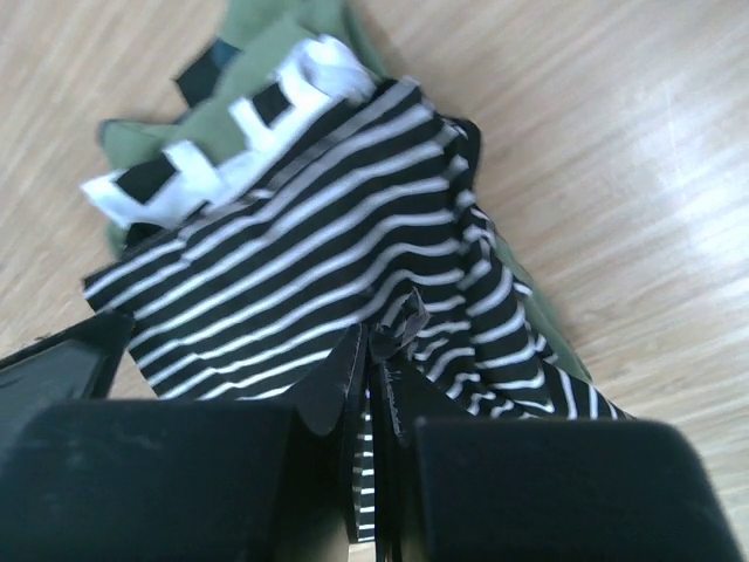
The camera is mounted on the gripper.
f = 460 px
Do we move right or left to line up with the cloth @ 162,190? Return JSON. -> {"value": "left"}
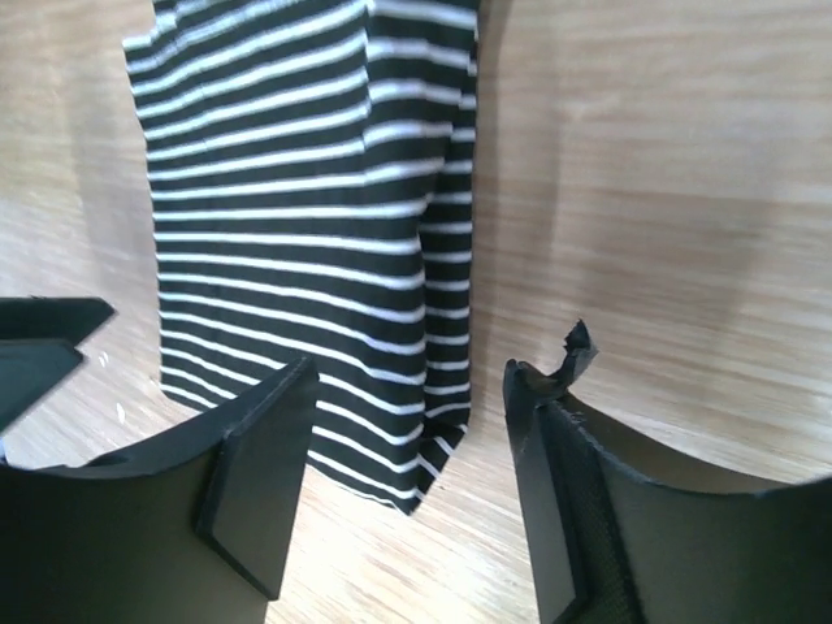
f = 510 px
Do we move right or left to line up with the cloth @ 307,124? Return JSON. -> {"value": "left"}
